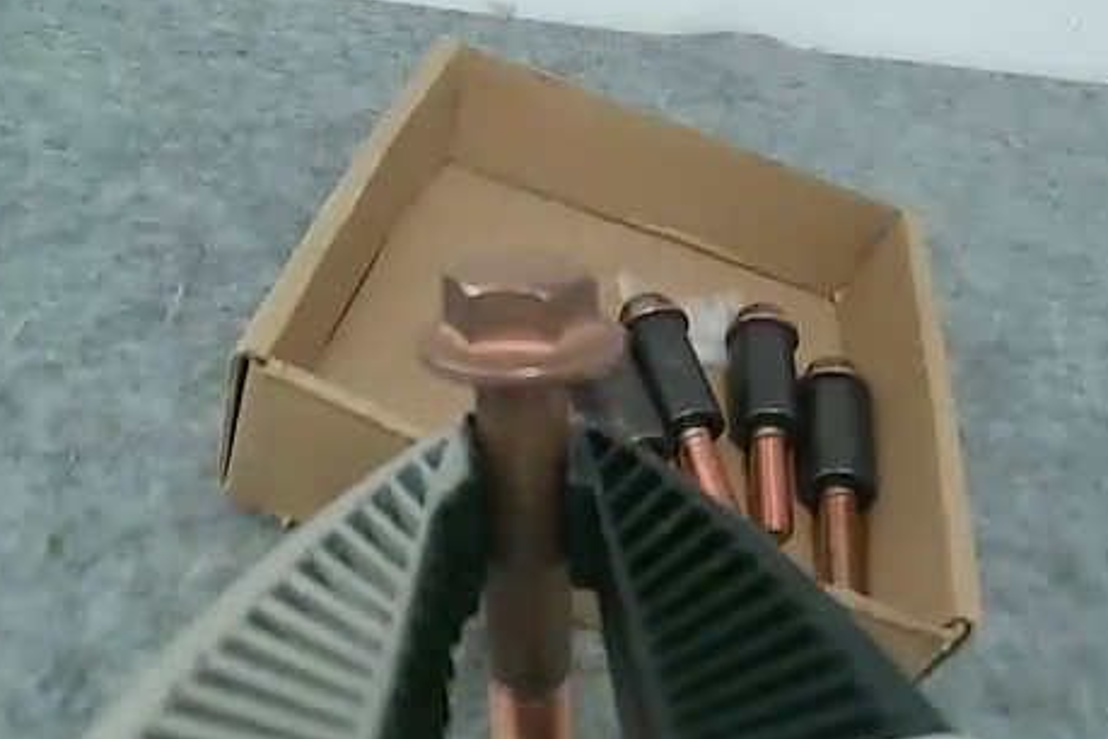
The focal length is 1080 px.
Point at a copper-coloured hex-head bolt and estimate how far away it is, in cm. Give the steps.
Pixel: (841, 472)
Edge pixels: (800, 475), (877, 475)
Apparent size = 877 − 800 = 77 px
True size ≈ 1.7 cm
Distance = focal length × true size ÷ apparent size = 1080 × 1.7 ÷ 77 = 23.8 cm
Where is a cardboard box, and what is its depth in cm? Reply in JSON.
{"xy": [491, 153], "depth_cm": 30.0}
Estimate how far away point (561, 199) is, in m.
0.308
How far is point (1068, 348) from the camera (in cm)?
31.7
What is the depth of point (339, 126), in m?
0.300
